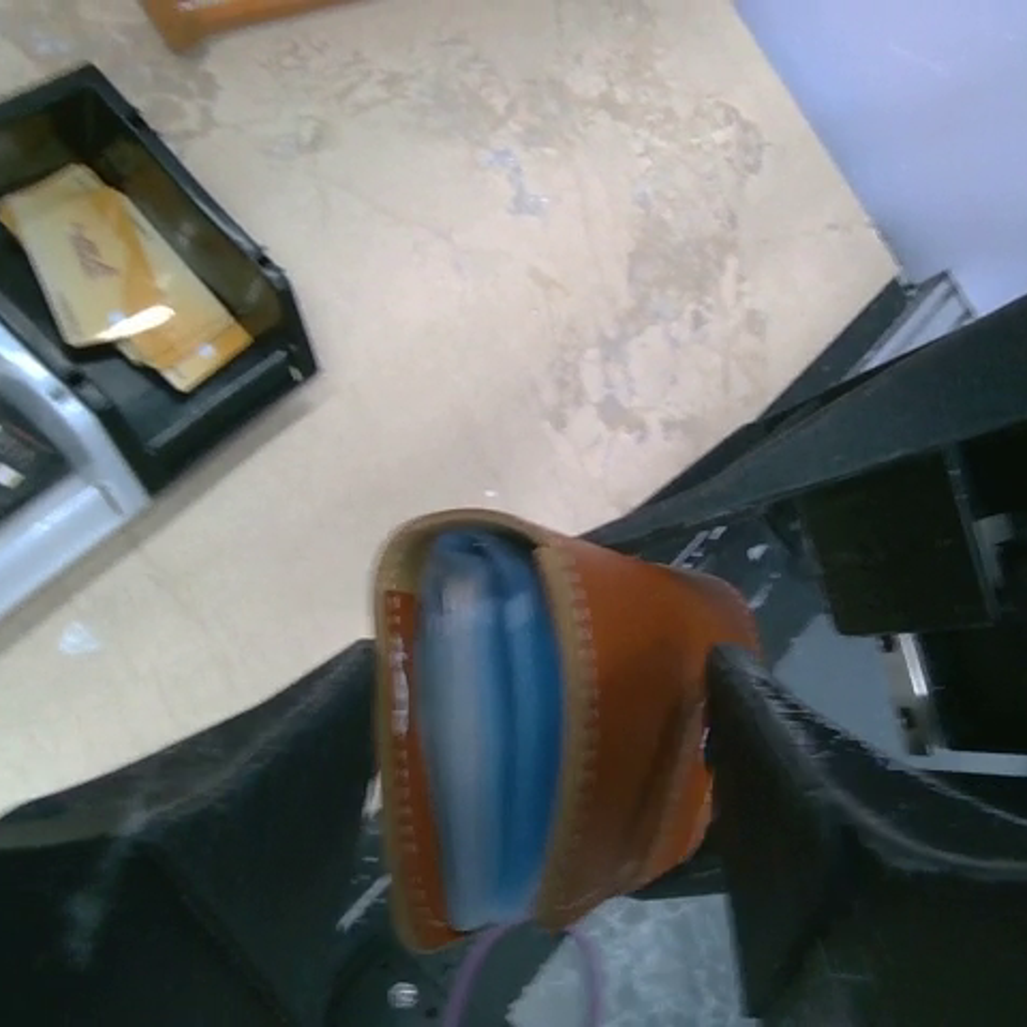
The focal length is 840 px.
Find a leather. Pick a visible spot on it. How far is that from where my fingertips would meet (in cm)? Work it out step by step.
Where the fingertips would meet: pixel (548, 661), depth ~ 14.8 cm
Leather: pixel (638, 625), depth ~ 13.4 cm
Forward = object depth - fingertip depth = 13.4 - 14.8 = -1.4 cm
Right of the fingertips ~ 1.5 cm
Down from the fingertips ~ -0.8 cm
Distance = sqrt(forward**2 + right**2 + down**2) = sqrt((-1.4)**2 + 1.5**2 + (-0.8)**2) = 2.2 cm
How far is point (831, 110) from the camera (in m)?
0.838
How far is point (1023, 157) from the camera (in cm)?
75.4
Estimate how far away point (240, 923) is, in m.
0.080
